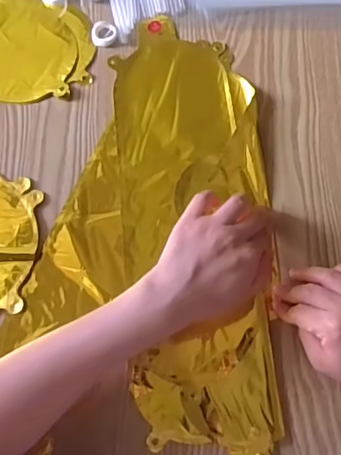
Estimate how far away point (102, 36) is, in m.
0.52
